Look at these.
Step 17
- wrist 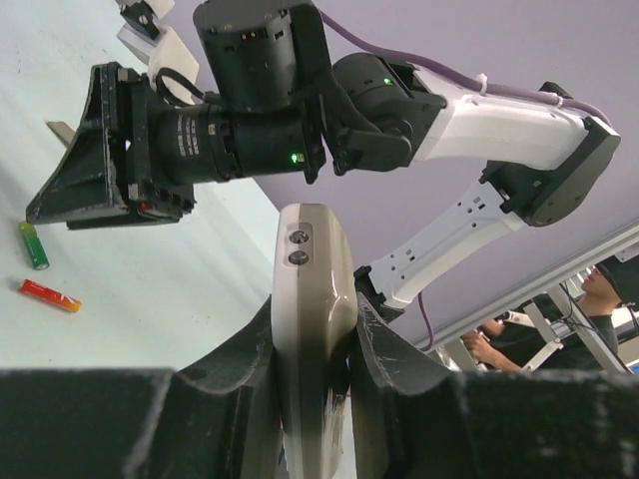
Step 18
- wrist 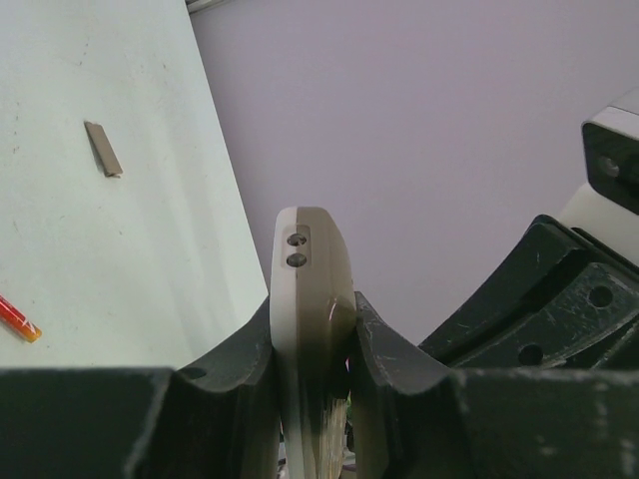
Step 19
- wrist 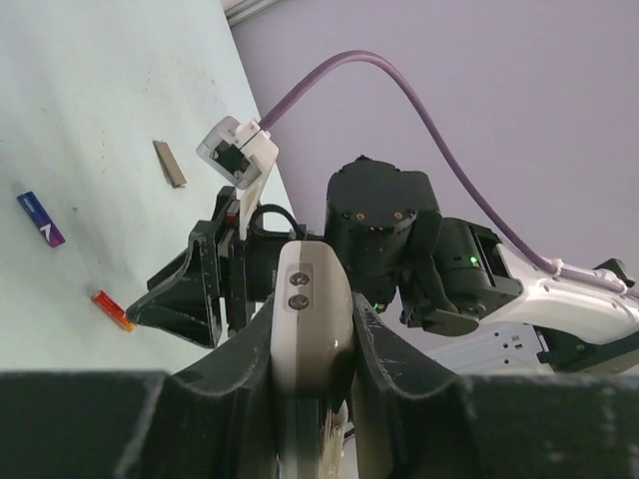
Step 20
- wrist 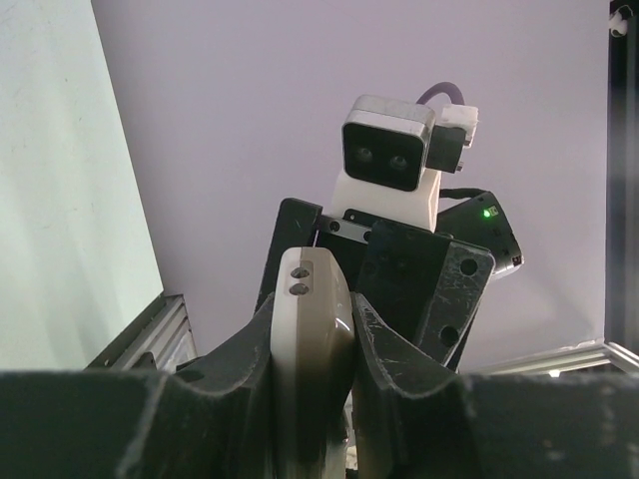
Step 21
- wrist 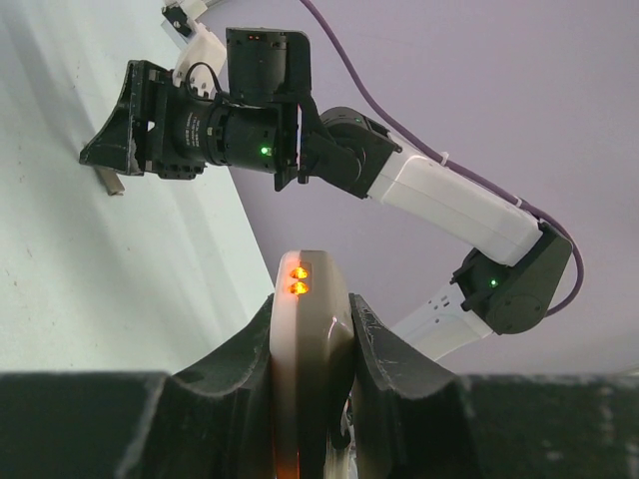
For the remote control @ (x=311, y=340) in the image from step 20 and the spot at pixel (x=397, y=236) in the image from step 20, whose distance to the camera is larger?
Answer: spot at pixel (x=397, y=236) in the image from step 20
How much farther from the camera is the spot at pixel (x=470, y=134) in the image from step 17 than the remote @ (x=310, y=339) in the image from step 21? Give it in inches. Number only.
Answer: 9.0
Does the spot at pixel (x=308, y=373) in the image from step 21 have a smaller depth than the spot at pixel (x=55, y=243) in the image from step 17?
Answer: yes
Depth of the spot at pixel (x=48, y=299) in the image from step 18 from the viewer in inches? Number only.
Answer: 11.8
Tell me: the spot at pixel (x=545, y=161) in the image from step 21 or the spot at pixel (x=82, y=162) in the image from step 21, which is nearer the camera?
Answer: spot at pixel (x=82, y=162) in the image from step 21
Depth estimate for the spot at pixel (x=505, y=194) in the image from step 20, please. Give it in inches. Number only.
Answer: 30.7
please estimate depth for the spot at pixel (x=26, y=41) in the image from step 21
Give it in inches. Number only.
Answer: 14.8
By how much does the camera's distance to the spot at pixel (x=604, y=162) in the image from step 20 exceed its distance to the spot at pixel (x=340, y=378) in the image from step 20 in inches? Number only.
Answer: 26.8
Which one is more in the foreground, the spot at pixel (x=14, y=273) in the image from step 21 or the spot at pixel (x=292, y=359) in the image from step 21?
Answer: spot at pixel (x=292, y=359) in the image from step 21
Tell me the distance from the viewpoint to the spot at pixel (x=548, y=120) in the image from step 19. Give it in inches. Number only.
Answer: 28.7
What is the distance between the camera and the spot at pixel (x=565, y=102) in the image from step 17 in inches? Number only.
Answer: 14.5
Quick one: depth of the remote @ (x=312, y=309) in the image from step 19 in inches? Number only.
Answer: 3.9
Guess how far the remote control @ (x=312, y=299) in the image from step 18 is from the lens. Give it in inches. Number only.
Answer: 3.6
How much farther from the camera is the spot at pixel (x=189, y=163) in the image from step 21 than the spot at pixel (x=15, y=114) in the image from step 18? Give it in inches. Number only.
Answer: 2.9
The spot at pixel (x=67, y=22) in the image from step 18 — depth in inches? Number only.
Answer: 15.9
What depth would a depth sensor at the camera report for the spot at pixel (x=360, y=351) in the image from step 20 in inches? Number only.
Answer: 3.7
